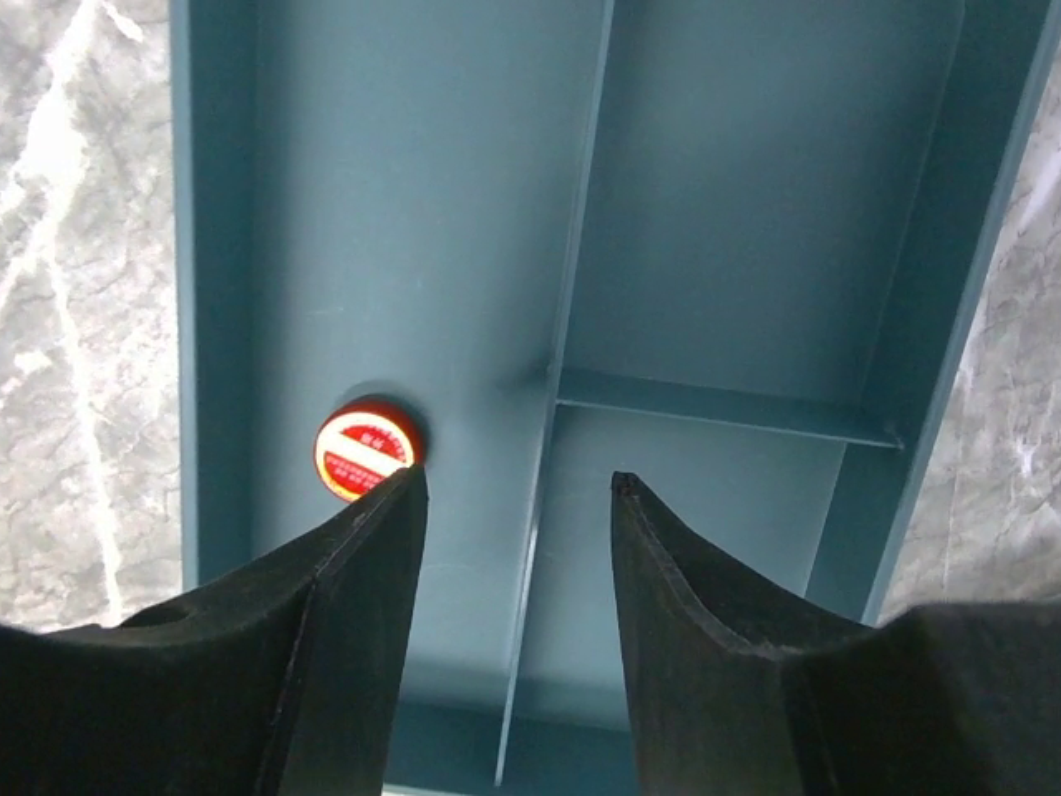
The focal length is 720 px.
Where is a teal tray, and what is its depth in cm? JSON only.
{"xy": [604, 224], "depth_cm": 16.2}
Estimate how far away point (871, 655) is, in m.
0.04
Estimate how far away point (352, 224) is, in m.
0.17
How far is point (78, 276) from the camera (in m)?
0.17
